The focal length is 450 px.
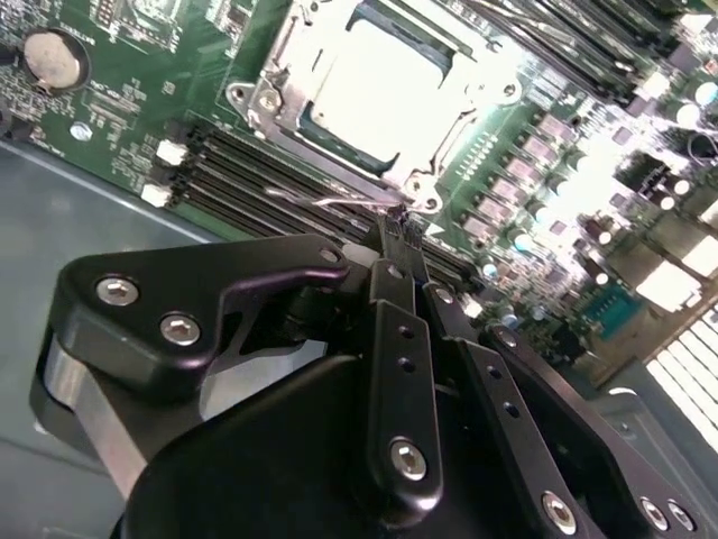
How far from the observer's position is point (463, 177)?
0.643 feet

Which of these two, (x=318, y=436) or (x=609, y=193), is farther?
(x=609, y=193)

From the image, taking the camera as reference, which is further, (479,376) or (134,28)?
(134,28)

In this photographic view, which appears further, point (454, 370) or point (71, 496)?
point (71, 496)

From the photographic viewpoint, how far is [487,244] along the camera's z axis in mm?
212

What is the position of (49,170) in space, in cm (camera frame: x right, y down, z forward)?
(-13.0, -4.1, 18.6)

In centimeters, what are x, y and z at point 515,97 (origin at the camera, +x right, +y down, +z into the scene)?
(6.4, -6.8, 17.8)

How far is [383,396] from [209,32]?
0.518 ft

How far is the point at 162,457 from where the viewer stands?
5.9 cm

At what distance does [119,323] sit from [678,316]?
0.220m

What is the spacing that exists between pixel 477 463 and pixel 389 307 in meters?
0.037

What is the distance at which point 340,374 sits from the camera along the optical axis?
86 mm

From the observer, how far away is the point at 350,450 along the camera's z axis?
6.9 cm

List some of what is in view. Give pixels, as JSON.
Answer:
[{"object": "thin wire locking lever", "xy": [337, 200]}]

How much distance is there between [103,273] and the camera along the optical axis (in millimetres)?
75

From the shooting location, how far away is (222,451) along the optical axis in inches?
2.43

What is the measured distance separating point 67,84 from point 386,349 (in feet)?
0.559

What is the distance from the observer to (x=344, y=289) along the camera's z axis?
4.48 inches
